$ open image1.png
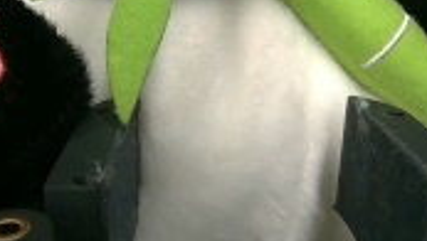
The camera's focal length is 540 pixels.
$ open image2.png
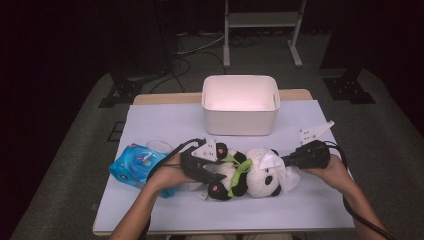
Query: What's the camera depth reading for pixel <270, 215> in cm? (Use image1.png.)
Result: 10.2cm.
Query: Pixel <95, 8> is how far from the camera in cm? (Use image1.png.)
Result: 9.9cm.
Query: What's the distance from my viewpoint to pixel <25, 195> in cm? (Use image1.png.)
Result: 8.3cm.
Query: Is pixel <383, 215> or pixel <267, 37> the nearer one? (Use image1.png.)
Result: Pixel <383, 215>.
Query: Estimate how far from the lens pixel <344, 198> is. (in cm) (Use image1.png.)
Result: 10.1cm.
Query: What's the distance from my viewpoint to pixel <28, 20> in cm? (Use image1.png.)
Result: 8.6cm.
